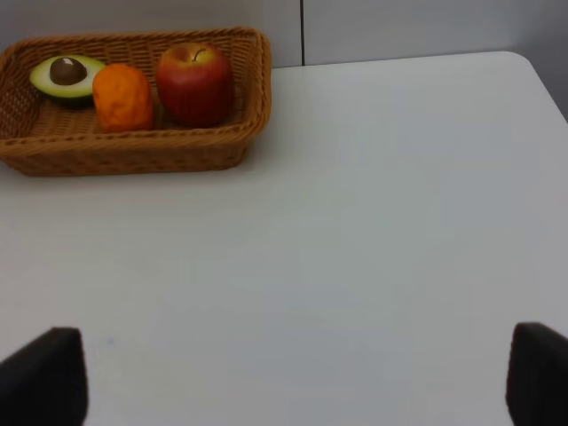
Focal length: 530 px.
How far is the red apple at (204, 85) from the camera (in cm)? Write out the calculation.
Actual size: about 7.9 cm
Edges: (156, 85), (233, 85)
Size in the image = 233 - 156 = 77 px
Distance = focal length * actual size / size in the image = 530 * 7.9 / 77 = 54.4 cm
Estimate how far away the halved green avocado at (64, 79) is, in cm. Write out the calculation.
Actual size: about 5.3 cm
Edges: (57, 101), (72, 55)
Size in the image = sqrt((72 - 57)^2 + (101 - 55)^2) = 48 px
Distance = focal length * actual size / size in the image = 530 * 5.3 / 48 = 58.5 cm
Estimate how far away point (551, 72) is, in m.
0.70
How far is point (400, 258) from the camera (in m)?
0.46
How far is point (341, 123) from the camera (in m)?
0.60
